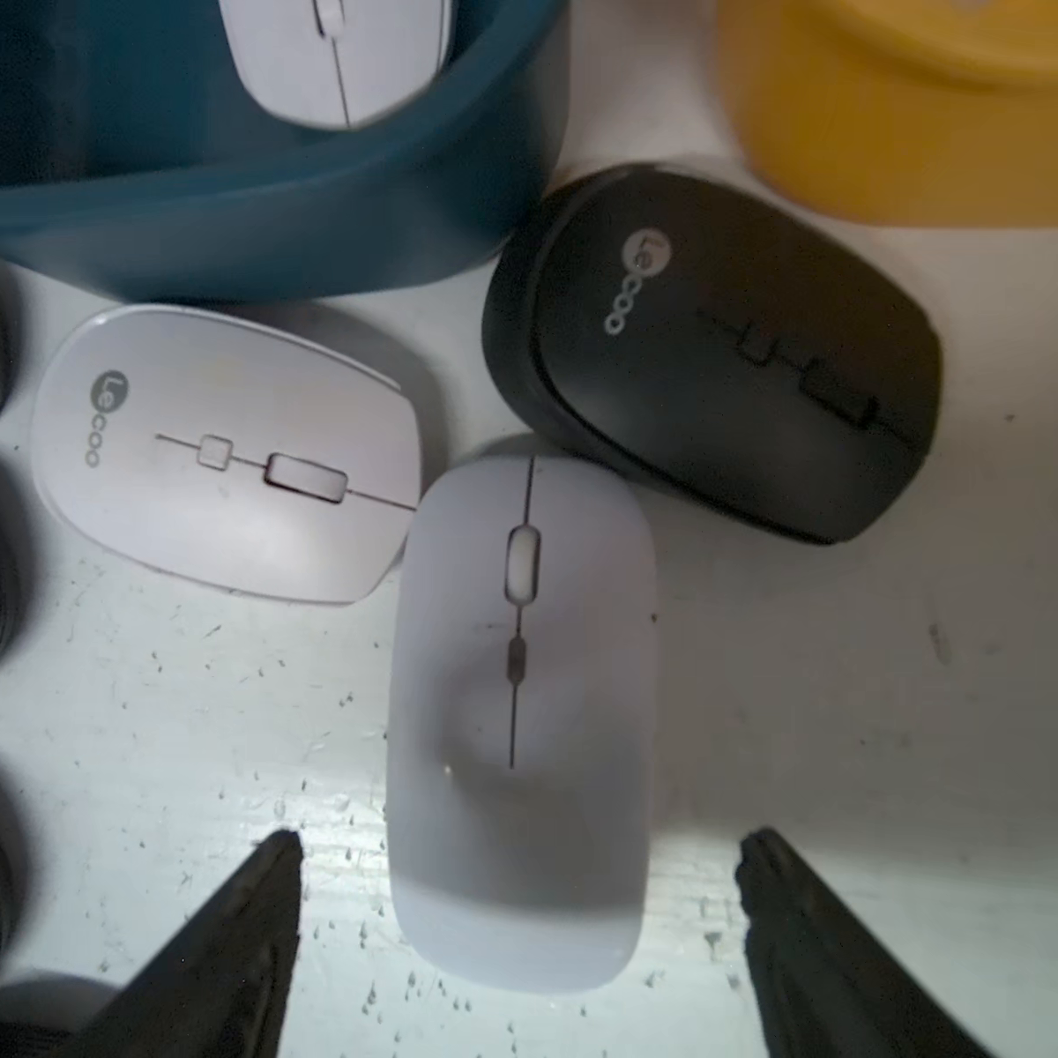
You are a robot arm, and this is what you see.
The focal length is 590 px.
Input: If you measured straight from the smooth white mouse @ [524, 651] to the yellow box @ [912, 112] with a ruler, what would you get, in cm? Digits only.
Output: 11
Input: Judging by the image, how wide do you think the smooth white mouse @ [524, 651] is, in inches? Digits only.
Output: 2
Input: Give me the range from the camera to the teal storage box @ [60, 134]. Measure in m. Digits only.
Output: 0.16
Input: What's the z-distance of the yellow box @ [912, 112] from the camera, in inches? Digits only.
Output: 4
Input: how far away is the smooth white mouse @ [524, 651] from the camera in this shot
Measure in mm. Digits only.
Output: 121
